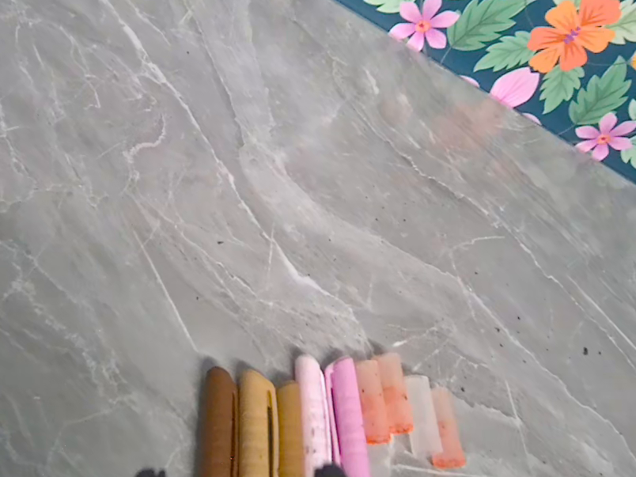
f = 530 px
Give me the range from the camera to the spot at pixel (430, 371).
13 inches
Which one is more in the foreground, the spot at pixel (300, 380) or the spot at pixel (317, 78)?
the spot at pixel (300, 380)
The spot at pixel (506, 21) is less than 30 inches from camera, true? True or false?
true
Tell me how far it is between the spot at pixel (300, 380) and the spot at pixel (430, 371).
4 inches
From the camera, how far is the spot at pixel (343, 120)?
16 inches
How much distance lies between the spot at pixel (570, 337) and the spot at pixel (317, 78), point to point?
10 inches
